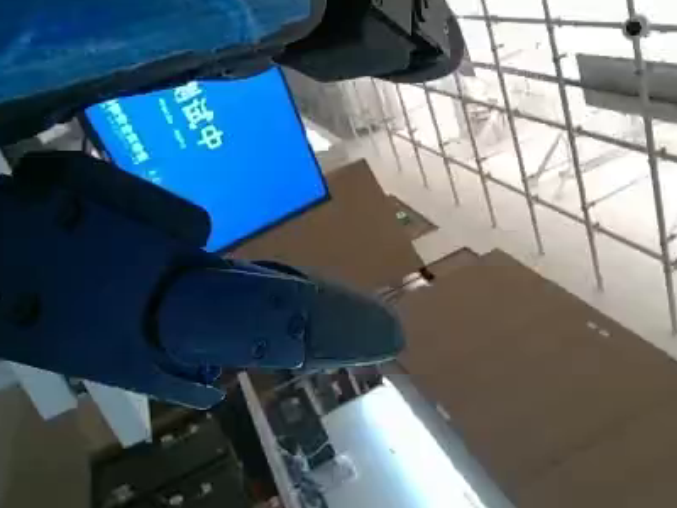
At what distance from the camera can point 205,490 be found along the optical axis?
10.225 feet

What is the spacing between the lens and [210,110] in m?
1.143

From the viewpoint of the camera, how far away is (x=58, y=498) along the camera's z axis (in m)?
2.841

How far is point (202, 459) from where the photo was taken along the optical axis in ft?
10.836

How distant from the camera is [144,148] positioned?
43.62 inches

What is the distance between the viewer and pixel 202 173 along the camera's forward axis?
1.178m

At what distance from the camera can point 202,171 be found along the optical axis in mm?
1177
